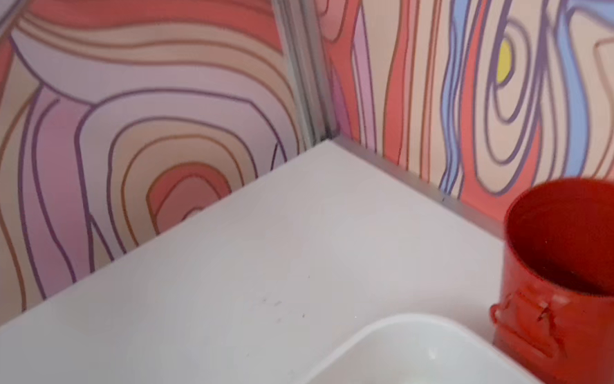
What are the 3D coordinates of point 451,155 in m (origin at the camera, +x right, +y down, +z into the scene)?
(0.152, -0.036, 0.480)

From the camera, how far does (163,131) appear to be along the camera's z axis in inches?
21.98

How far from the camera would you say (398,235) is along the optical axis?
43.8cm

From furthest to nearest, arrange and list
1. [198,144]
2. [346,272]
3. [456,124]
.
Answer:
[198,144], [456,124], [346,272]

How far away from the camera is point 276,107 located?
2.038 feet

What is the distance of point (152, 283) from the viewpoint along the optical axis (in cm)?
46.4

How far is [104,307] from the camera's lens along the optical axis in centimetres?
45.2

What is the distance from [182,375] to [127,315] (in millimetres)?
94

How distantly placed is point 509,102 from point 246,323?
286 millimetres

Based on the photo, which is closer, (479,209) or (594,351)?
(594,351)

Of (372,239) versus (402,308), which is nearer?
(402,308)

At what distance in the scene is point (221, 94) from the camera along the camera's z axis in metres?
0.579

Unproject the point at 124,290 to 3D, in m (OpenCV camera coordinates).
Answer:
(-0.164, 0.089, 0.466)

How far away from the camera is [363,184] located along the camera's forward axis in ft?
1.685

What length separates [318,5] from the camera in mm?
579

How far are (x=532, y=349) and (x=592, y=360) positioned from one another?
33mm

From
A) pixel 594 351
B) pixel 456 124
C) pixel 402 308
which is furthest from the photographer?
pixel 456 124

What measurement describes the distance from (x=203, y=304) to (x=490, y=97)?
30.7cm

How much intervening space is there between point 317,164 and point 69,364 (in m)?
0.305

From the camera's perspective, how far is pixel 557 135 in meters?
0.360

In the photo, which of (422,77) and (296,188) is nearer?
(422,77)

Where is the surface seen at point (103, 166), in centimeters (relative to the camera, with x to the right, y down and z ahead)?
(-20.1, -1.9, 53.7)

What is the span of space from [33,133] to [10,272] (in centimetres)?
13.4
